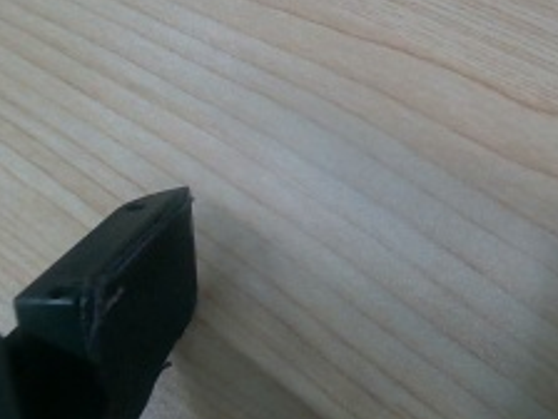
**Question:** please estimate depth for the spot at (x=472, y=305)
[m] Answer in a sentence.
**Answer:** The spot at (x=472, y=305) is at a depth of 0.102 m.

**Question:** Distance of the spot at (x=275, y=270) relative to the spot at (x=312, y=377) (m)? Answer in a sentence.
**Answer:** The 3D distance between the spot at (x=312, y=377) and the spot at (x=275, y=270) comes to 0.022 m.

**Question:** What's the z-distance of the spot at (x=290, y=255) from the camera (m)? Answer in a sentence.
**Answer:** The spot at (x=290, y=255) sits 0.111 m from the camera.

**Question:** how far away is the spot at (x=312, y=148) from the camera in this shot
[m] Answer in a sentence.
**Answer:** The image puts the spot at (x=312, y=148) at a depth of 0.123 m.

**Question:** Verify: the spot at (x=275, y=270) has smaller depth from the camera than the spot at (x=11, y=115).
**Answer:** Yes

**Question:** Depth to the spot at (x=240, y=218), please. [m] Answer in a sentence.
**Answer:** The spot at (x=240, y=218) sits 0.117 m from the camera.

**Question:** What depth would a depth sensor at the camera report for the spot at (x=312, y=377) (m)? Answer in a sentence.
**Answer:** The spot at (x=312, y=377) has a depth from the camera of 0.100 m.

